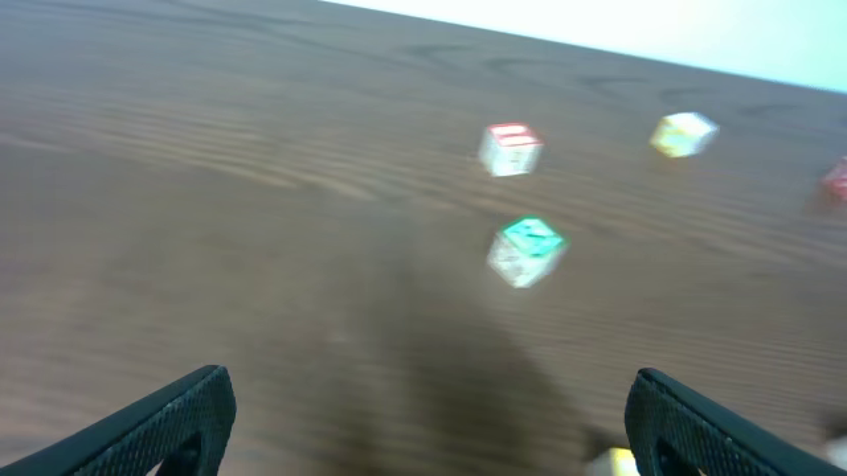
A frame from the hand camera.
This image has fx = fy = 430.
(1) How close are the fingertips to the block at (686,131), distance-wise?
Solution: Roughly 405 mm.
